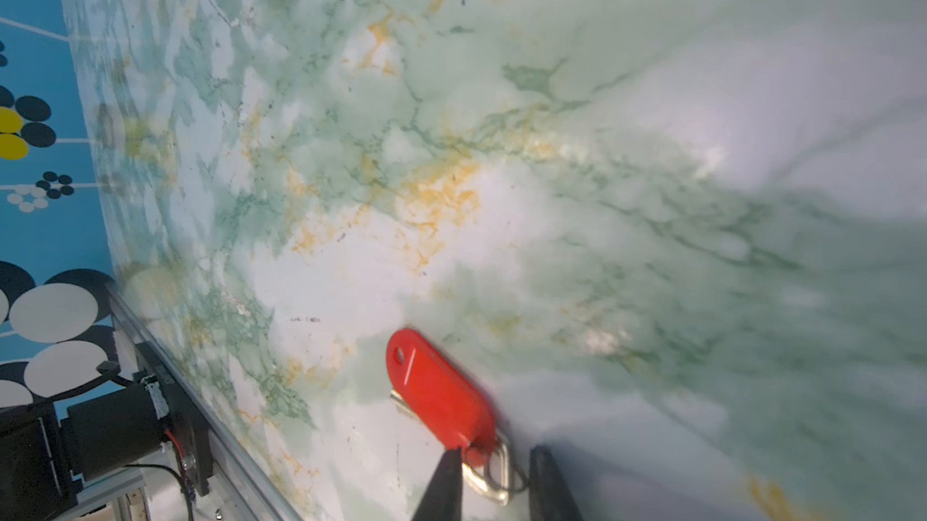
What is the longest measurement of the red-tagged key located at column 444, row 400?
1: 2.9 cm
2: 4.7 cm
2
